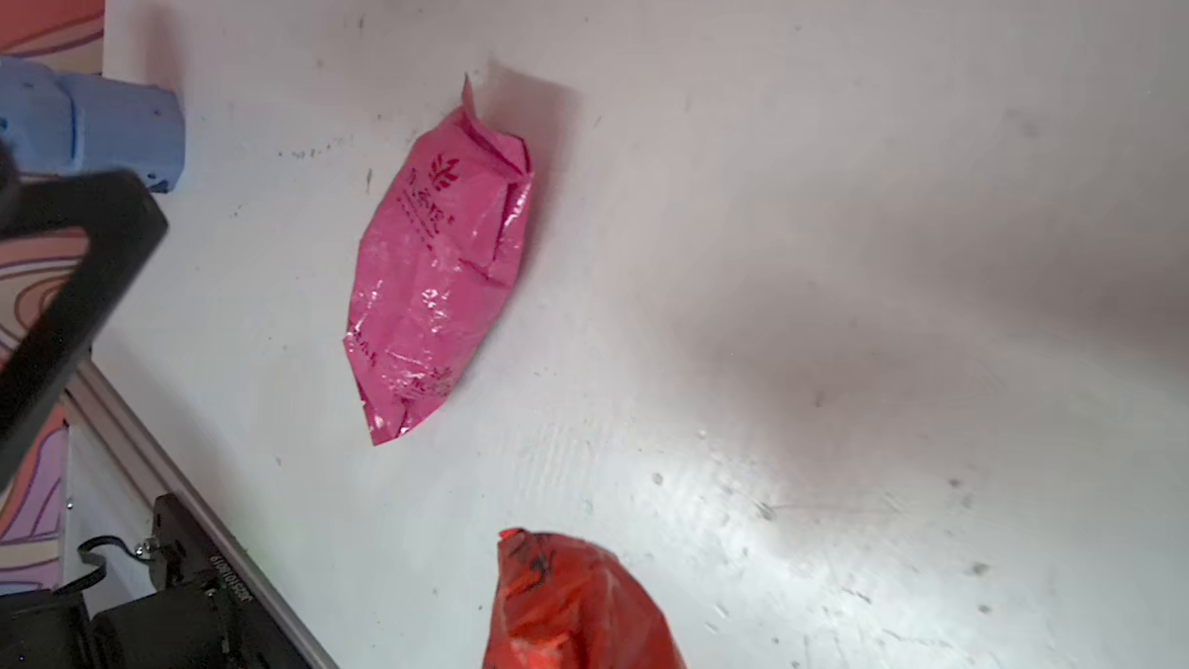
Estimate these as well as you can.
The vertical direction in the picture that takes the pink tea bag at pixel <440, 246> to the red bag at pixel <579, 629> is down.
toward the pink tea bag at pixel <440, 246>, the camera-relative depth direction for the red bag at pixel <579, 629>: farther
